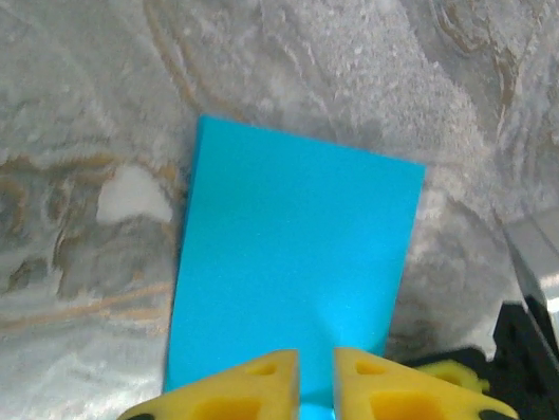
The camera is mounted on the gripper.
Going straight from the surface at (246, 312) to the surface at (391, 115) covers 102 mm.
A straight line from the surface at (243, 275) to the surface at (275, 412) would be 82 mm long.
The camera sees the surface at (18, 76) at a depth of 111 mm.
